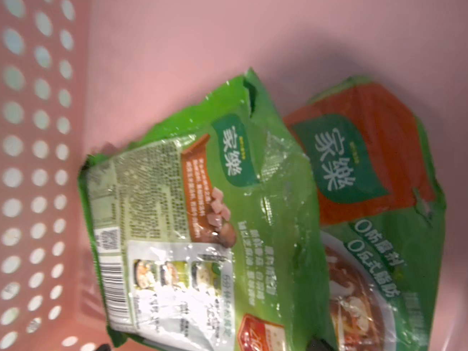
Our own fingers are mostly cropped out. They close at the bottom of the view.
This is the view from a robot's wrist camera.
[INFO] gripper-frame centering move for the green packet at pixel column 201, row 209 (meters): 0.002 left, 0.039 up
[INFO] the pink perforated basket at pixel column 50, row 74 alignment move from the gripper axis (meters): 0.085 left, 0.092 up
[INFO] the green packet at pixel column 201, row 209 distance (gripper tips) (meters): 0.054
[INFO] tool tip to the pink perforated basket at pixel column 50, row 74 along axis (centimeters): 8.5
